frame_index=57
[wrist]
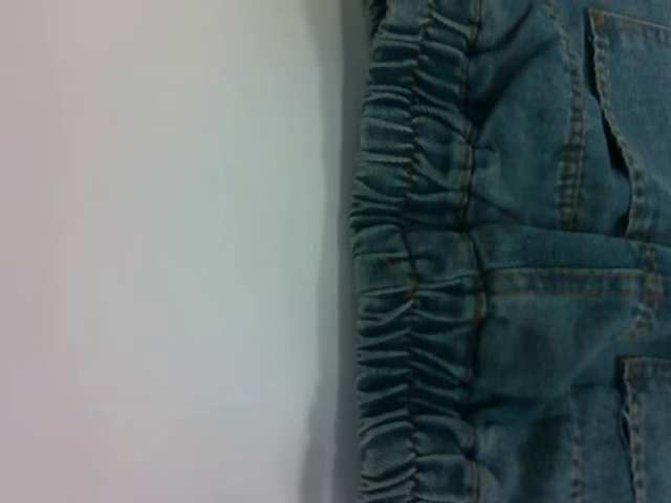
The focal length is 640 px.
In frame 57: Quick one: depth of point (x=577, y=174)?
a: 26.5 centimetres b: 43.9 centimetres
a
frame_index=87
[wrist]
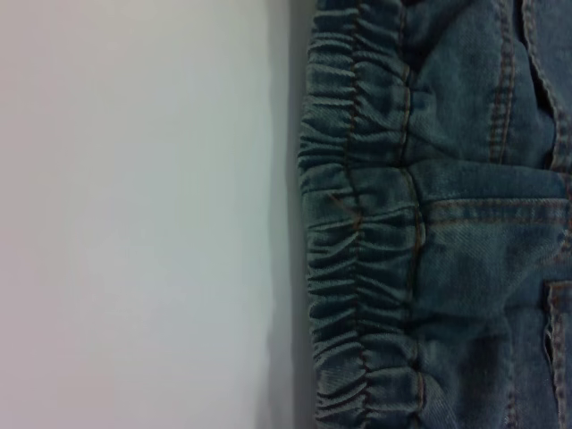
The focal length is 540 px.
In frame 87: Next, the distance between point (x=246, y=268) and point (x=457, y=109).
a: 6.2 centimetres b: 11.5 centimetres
b
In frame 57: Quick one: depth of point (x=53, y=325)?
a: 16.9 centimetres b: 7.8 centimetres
a
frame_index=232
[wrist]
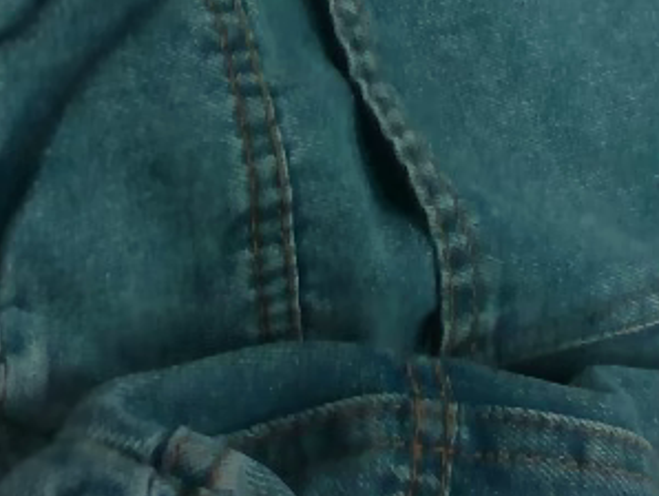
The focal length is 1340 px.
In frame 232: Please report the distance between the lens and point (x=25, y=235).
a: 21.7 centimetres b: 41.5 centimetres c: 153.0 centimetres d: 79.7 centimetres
a
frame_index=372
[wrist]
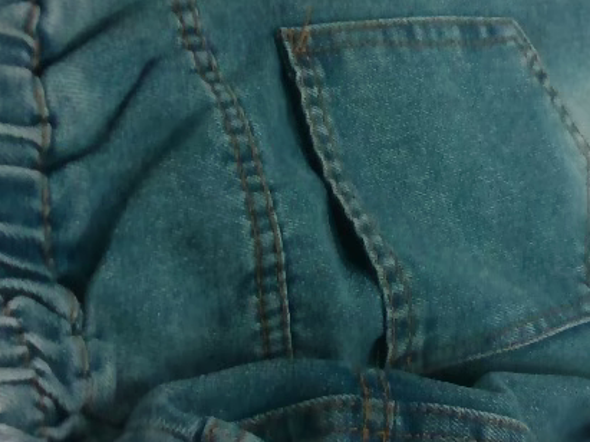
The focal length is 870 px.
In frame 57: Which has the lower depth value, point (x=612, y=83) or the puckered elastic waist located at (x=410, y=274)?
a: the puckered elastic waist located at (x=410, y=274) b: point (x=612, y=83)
a
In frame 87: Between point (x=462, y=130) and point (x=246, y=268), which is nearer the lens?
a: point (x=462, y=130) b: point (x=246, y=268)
b
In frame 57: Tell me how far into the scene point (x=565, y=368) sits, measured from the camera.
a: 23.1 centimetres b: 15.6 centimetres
a
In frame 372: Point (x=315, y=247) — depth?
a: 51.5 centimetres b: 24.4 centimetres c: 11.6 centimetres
b
